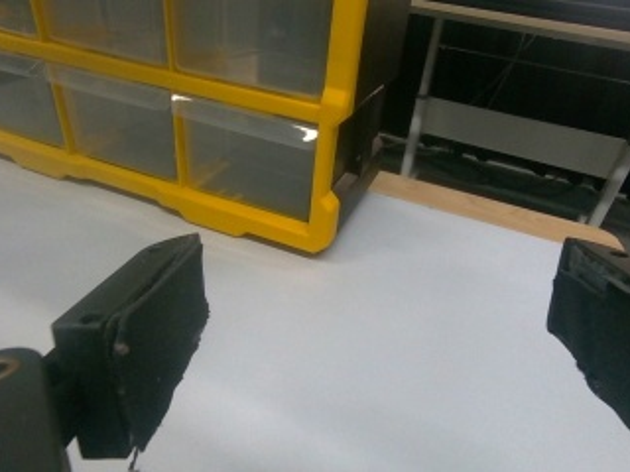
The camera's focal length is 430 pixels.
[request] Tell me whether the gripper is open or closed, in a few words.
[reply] It is open.
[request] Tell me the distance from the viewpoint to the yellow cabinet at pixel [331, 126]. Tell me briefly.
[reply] The camera sees the yellow cabinet at pixel [331, 126] at a depth of 27.6 centimeters.
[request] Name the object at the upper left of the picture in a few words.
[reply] A yellow storage unit with clear drawers
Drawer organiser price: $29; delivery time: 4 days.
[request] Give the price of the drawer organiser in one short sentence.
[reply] The drawer organiser costs $29.
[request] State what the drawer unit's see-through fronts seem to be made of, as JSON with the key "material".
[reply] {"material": "clear plastic"}
